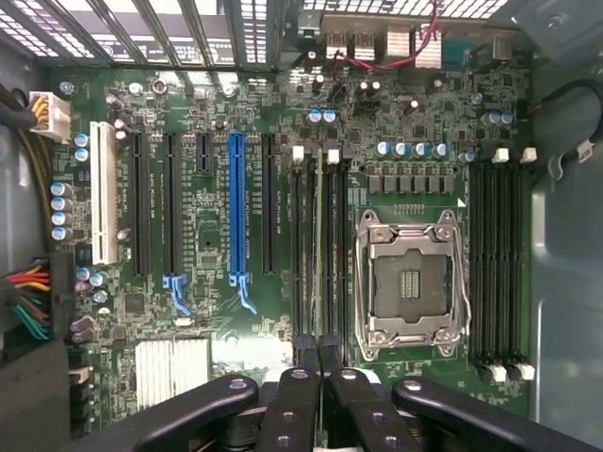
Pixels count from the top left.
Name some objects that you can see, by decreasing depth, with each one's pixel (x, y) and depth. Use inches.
green computer motherboard: [396, 147], 9.7 in
black cable: [552, 96], 9.3 in
silver heatsink: [165, 369], 9.2 in
white power connector: [57, 127], 8.5 in
colorful wire bundle: [39, 106], 8.1 in
colorful wire bundle: [30, 301], 8.0 in
red cable: [14, 279], 7.4 in

